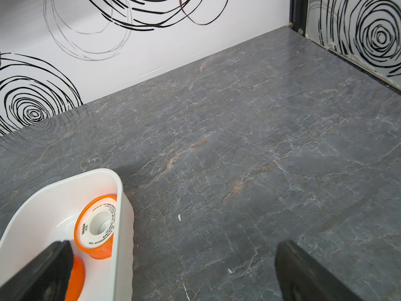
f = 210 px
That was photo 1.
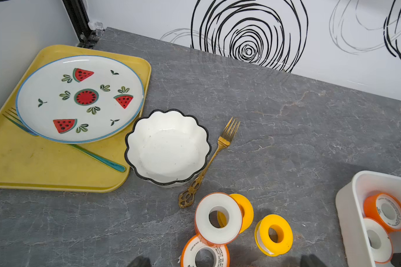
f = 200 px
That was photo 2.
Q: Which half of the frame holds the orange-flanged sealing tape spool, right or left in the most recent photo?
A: right
